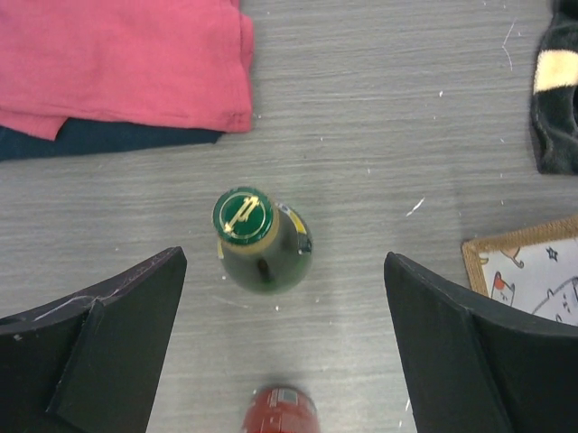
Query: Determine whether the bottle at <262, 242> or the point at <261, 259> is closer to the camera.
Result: the bottle at <262, 242>
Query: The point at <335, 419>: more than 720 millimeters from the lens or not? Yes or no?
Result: no
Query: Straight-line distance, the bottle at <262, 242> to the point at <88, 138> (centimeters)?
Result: 26.8 centimeters
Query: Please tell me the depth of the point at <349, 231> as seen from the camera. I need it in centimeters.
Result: 32.9 centimeters
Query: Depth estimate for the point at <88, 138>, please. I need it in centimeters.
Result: 32.9 centimeters
